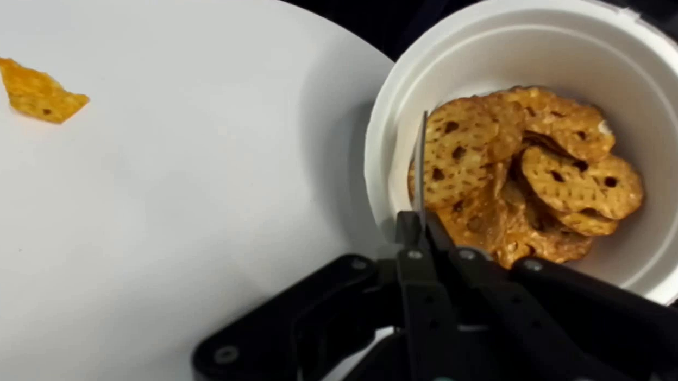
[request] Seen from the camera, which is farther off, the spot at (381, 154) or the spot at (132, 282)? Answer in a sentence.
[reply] Of the spot at (381, 154) and the spot at (132, 282), the one sitting further away is the spot at (381, 154).
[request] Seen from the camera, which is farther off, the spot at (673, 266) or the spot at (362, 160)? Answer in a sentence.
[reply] Of the spot at (673, 266) and the spot at (362, 160), the one sitting further away is the spot at (362, 160).
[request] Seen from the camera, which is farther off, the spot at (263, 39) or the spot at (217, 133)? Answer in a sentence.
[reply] Of the spot at (263, 39) and the spot at (217, 133), the one sitting further away is the spot at (263, 39).
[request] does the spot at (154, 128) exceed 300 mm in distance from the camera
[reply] No
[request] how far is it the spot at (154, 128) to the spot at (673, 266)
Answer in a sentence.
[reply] The direct distance between the spot at (154, 128) and the spot at (673, 266) works out to 241 mm.
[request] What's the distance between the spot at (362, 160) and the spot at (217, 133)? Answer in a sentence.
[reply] Measured in 3D, the distance from the spot at (362, 160) to the spot at (217, 133) is 81 mm.
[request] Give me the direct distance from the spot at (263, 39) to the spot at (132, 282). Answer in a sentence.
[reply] Measured point to point, the spot at (263, 39) and the spot at (132, 282) are 157 mm apart.
